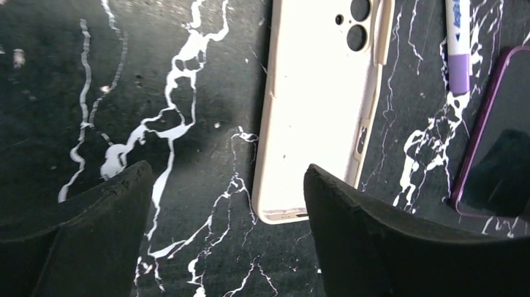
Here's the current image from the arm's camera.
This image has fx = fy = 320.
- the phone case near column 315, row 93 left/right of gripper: Right.
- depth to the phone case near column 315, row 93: 19.1 cm.
